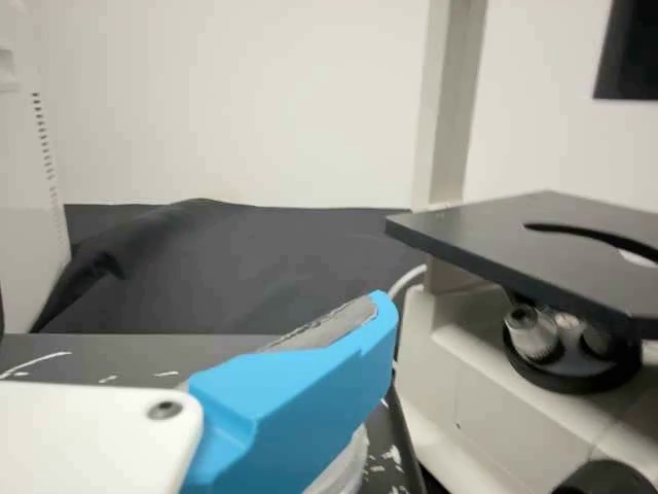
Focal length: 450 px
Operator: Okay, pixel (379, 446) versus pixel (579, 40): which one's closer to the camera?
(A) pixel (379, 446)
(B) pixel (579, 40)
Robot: A
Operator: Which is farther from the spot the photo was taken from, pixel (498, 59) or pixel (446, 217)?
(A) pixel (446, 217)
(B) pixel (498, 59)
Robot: B
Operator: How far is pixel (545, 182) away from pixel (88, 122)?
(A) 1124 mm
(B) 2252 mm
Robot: A
